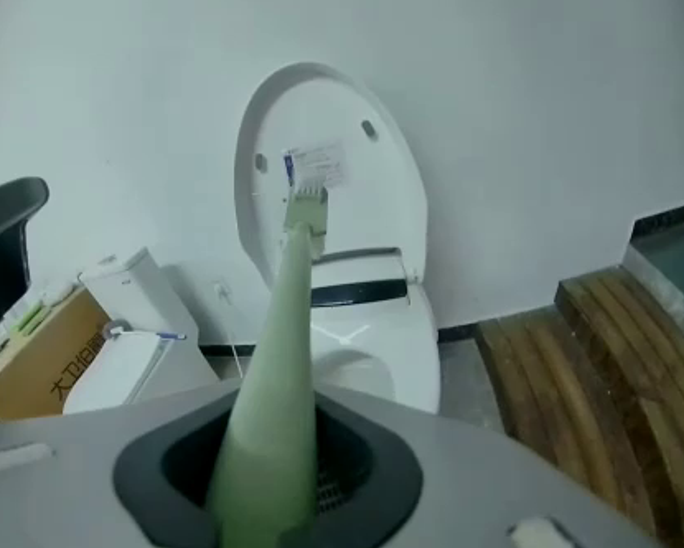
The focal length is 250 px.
1. Give an estimate of the distance between point (340,245) and point (328,373). In centimeters, please.
36.6 centimeters
2. How much more distant than point (421,223) is point (340,245), in centimeters?
9.0 centimeters
3. Along the viewing direction, how far away is point (231,53), in centimeters?
42.4 centimeters
4. Point (421,223) to point (431,312), how far, in centimeters?
19.0 centimeters
5. What distance is point (233,370) from the camera at, in centimeters?
106.3 centimeters
